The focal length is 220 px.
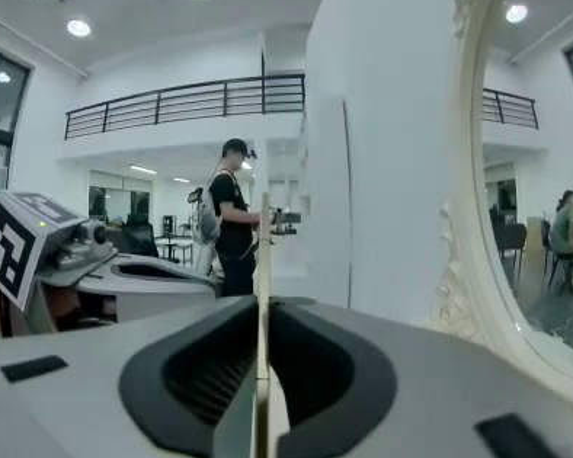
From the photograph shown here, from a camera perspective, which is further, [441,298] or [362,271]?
[362,271]

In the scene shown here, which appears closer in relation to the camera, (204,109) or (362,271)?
(362,271)

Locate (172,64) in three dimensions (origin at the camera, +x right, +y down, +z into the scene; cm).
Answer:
(-237.4, -339.4, 342.2)

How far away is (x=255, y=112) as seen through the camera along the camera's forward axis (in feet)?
11.766

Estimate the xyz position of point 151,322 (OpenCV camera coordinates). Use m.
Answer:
(-0.049, 0.037, 0.073)

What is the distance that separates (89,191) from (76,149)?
128.9cm

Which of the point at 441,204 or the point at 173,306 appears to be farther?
the point at 441,204

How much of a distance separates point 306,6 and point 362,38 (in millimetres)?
3719

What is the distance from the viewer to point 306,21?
10.051 ft

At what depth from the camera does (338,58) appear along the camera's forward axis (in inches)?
47.47

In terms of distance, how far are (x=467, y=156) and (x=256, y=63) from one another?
4.432 m

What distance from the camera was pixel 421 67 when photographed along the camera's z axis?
1.383 feet

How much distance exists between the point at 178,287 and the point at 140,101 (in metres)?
5.255

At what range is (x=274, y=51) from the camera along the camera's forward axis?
11.318 ft

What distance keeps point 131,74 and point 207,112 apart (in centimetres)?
229.2

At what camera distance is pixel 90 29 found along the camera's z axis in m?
2.349

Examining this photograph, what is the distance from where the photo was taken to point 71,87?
3.308 m

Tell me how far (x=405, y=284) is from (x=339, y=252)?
27.57 inches

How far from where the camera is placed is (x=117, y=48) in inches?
117.74

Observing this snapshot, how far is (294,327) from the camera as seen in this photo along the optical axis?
0.092 meters

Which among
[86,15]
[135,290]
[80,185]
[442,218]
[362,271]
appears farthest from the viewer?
[80,185]

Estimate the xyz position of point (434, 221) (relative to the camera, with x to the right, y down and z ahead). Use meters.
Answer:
(0.358, -0.007, 0.493)

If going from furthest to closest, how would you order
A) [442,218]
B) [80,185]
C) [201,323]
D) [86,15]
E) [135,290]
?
[80,185] → [86,15] → [442,218] → [135,290] → [201,323]
